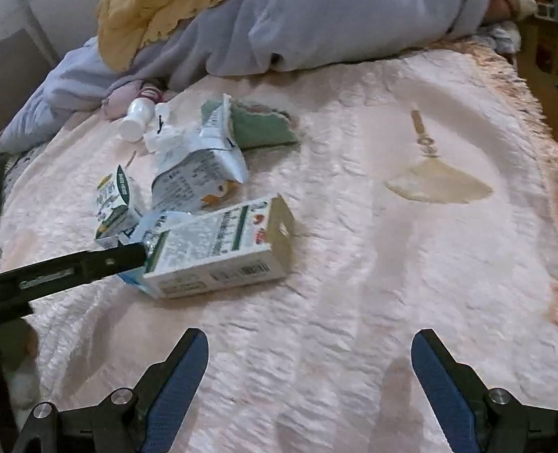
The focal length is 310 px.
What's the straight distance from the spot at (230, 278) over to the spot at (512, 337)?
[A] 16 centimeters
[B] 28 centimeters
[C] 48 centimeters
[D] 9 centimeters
A
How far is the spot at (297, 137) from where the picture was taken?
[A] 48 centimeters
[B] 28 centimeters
B
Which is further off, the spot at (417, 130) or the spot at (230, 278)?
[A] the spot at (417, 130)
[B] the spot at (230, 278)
A
